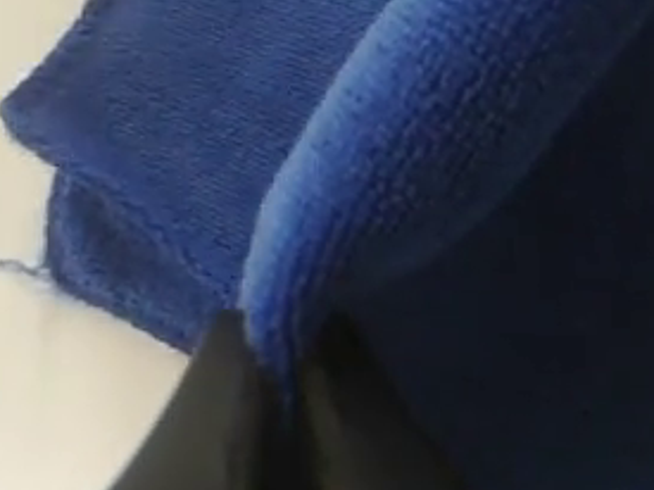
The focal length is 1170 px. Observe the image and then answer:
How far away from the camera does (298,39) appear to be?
200 mm

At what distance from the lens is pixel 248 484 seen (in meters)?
0.090

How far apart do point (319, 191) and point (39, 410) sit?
0.129 meters

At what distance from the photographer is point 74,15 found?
0.760ft

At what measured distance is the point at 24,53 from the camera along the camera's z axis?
0.237m

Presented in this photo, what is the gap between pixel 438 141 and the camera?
0.110 metres

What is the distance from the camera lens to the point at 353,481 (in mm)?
87

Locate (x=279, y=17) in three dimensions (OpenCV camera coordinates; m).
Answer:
(-0.008, -0.040, 0.202)

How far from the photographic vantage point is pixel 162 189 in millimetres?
207

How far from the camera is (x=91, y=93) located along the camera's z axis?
21.8 cm

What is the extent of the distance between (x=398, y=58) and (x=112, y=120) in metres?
0.114

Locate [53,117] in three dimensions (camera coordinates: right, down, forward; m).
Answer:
(-0.052, -0.024, 0.221)

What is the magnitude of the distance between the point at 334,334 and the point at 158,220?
101mm

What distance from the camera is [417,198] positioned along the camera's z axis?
0.111 meters

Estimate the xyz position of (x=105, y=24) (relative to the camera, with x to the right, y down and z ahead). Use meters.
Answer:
(-0.043, -0.042, 0.221)
